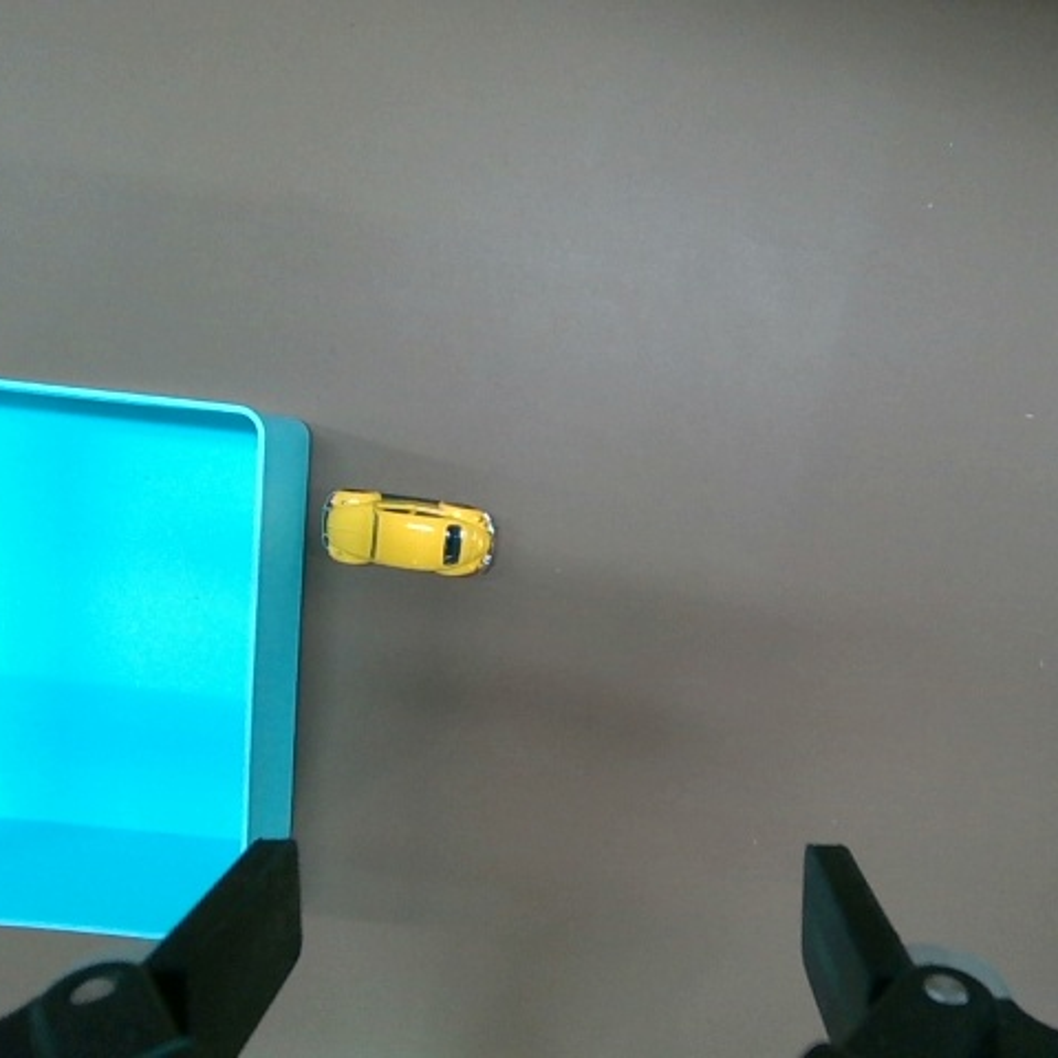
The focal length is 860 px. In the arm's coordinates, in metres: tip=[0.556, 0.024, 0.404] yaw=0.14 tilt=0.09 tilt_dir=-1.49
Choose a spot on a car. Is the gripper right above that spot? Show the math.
Car: at (408, 534)
Going straight down, the gripper lands at: (597, 519)
Error right in the picture: about -0.116 m
Error up in the picture: about -0.002 m
Picture right, in the arm's axes = (cos(yaw), sin(yaw)) = (cos(0.14), sin(0.14)) = (0.990, 0.140)
Picture up, in the arm's axes = (-sin(yaw), cos(yaw)) = (-0.140, 0.990)
Move = error right * picture right + error up * picture up = -0.116 * (0.990, 0.140) + (-0.002) * (-0.140, 0.990) = (-0.115, -0.018) m
New position = tip + move = (0.556, 0.024) + (-0.115, -0.018) = (0.441, 0.006) m
Distance to move = sqrt((-0.115)^2 + (-0.018)^2) = 0.116 m
Lined up (within 0.02 m)? 0.116 >= 0.02, so no
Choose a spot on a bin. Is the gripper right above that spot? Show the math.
Bin: at (281, 642)
Going straight down, the gripper lands at: (597, 519)
Error right in the picture: about -0.198 m
Error up in the picture: about -0.066 m
Picture right, in the arm's axes = (cos(yaw), sin(yaw)) = (cos(0.14), sin(0.14)) = (0.990, 0.140)
Picture up, in the arm's axes = (-sin(yaw), cos(yaw)) = (-0.140, 0.990)
Move = error right * picture right + error up * picture up = -0.198 * (0.990, 0.140) + (-0.066) * (-0.140, 0.990) = (-0.187, -0.093) m
New position = tip + move = (0.556, 0.024) + (-0.187, -0.093) = (0.369, -0.069) m
Distance to move = sqrt((-0.187)^2 + (-0.093)^2) = 0.209 m
Lined up (within 0.02 m)? 0.209 >= 0.02, so no
